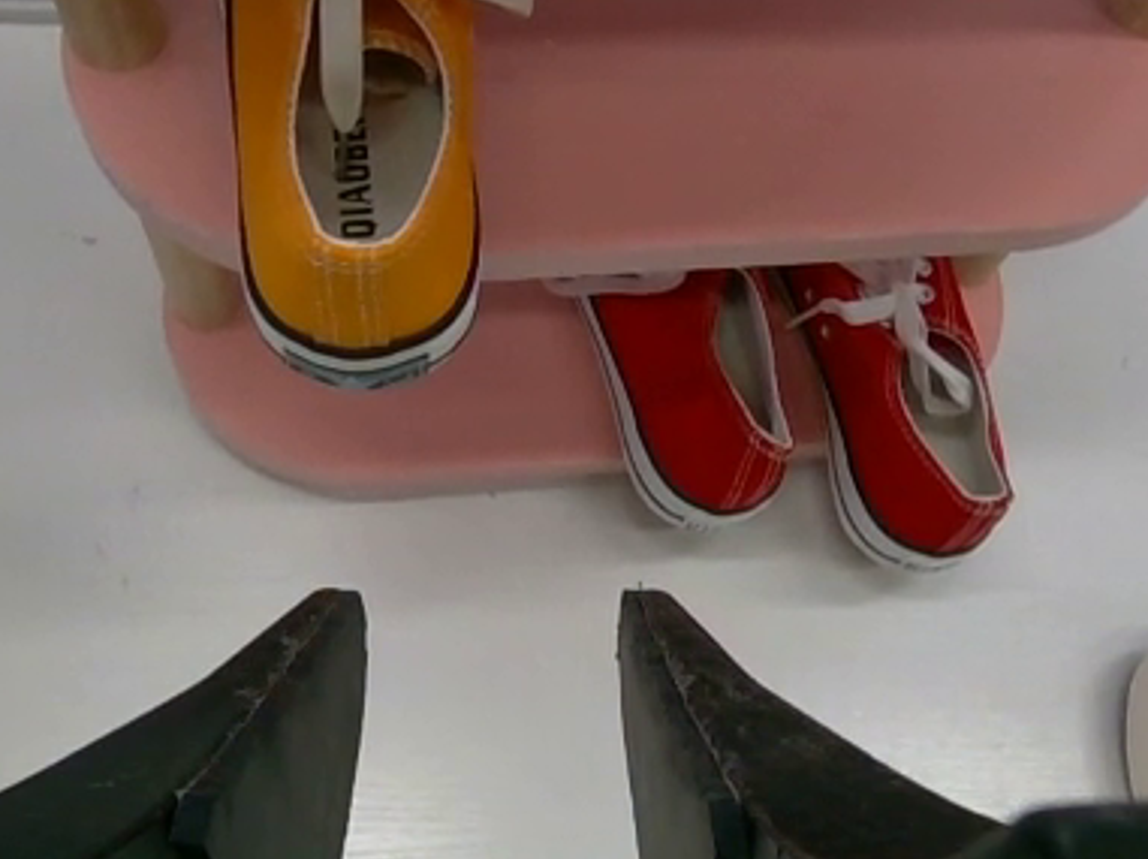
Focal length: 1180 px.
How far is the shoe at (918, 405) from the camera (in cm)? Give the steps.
True span ≈ 6.5 cm
Edge pixels: (830, 427), (988, 388)
Apparent span = sqrt((988 - 830)^2 + (427 - 388)^2) = 163 px
Distance from the camera = focal length * true span / apparent span = 1180 * 6.5 / 163 = 47.1 cm
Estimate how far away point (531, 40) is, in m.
0.391
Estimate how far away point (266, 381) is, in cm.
52.1
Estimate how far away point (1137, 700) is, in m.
0.518
